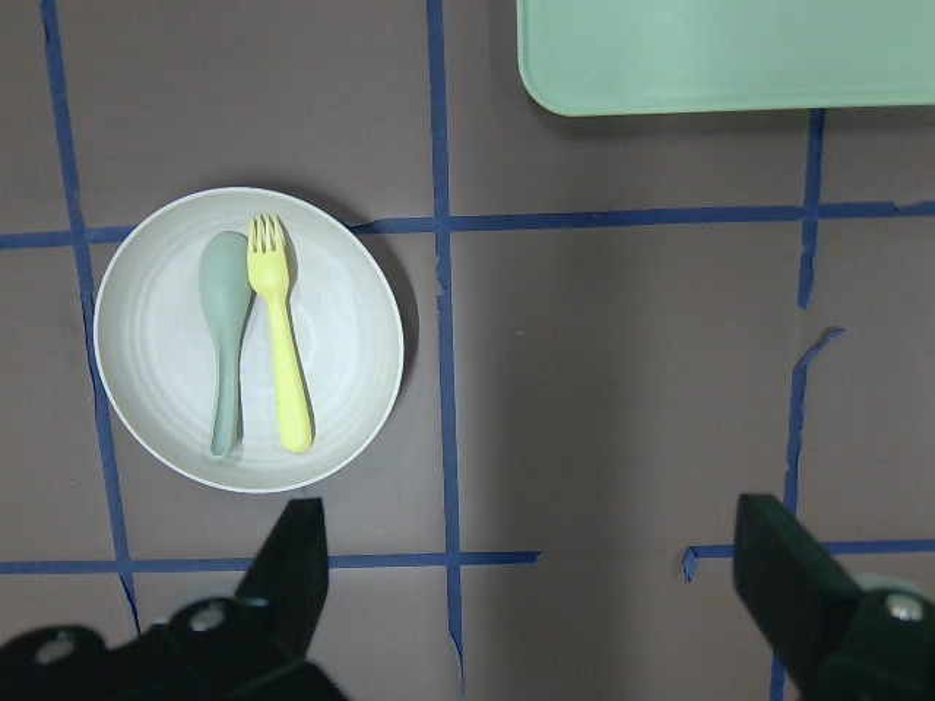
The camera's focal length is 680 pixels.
Measured horizontally, which side edge of the photo is a longer distance from the white plate at (x=154, y=349): left or right? right
To group a napkin with the white plate at (x=154, y=349), which side of the photo, left or right, should it be placed on? left
